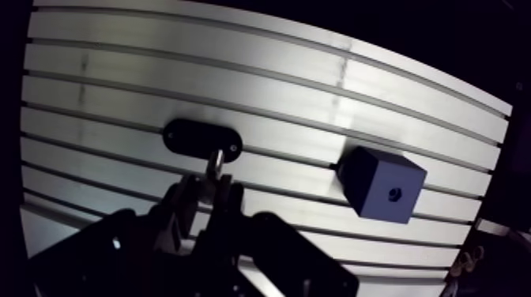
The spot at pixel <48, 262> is 303mm above the tabletop.
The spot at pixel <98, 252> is 286mm above the tabletop.
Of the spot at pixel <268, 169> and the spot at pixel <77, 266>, the spot at pixel <268, 169> is lower.
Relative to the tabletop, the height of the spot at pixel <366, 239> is 0mm.
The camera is 381mm above the tabletop.
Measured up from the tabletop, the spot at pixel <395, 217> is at 71mm.
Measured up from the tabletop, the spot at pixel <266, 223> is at 269mm.
